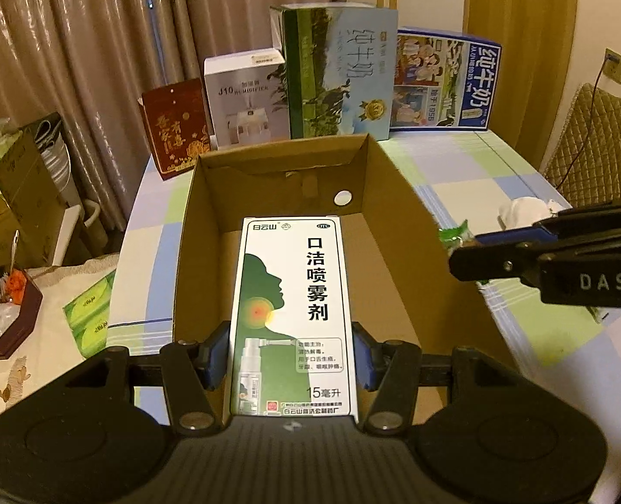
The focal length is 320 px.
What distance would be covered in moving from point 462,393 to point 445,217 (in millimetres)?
439

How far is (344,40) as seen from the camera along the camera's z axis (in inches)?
17.73

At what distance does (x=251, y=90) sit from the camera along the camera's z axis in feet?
1.572

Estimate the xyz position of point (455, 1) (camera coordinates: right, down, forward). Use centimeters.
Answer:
(36.7, -60.6, 55.2)

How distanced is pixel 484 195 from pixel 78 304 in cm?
83.7

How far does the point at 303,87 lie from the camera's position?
0.500 metres

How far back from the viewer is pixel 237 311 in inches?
5.62

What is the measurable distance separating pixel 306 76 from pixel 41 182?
1.066 m

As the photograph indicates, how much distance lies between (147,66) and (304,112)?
1061 mm

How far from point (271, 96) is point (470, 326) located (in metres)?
0.460

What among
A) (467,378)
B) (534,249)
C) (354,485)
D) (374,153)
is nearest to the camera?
(354,485)

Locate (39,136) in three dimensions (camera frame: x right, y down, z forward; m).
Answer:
(-1.088, -0.471, 0.902)

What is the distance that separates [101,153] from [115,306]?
1327 mm

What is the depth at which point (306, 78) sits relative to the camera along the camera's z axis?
48.9cm

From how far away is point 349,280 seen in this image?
1.262 ft

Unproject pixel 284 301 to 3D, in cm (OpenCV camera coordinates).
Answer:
(-1.2, 2.3, 14.6)

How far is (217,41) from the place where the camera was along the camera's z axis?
3.673ft

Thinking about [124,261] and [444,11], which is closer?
[124,261]

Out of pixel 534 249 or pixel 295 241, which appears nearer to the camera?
pixel 534 249

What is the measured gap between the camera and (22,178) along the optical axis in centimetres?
72.5

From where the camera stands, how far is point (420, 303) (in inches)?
12.28

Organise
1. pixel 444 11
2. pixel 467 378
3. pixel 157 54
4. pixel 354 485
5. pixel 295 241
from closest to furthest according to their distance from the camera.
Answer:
pixel 354 485 < pixel 467 378 < pixel 295 241 < pixel 444 11 < pixel 157 54

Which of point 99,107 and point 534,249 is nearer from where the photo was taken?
point 534,249
